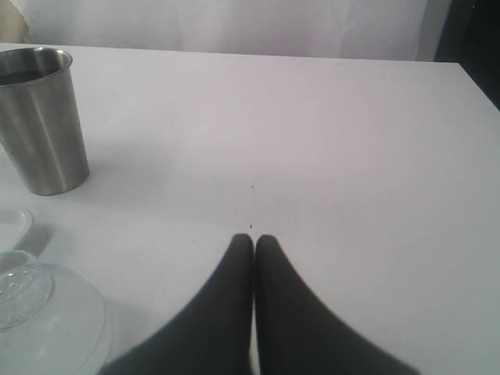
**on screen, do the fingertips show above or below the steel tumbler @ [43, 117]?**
below

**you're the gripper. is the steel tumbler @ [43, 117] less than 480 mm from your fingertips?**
yep

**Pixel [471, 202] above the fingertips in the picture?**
yep

